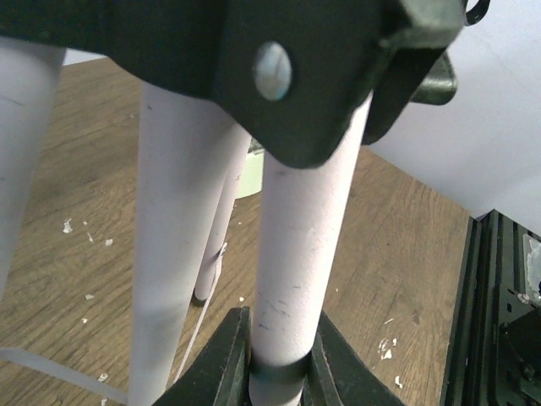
Between the spot at pixel (204,359) and the spot at pixel (407,381), the object deeper in the scene is the spot at pixel (407,381).
The distance from the camera to the spot at pixel (264,385) is 2 in.
The spot at pixel (304,386) lies at roughly 2 in from the camera.
The spot at pixel (520,27) lies at roughly 20 in from the camera.
Relative to the camera, the spot at pixel (51,292) sits at a depth of 12 in.
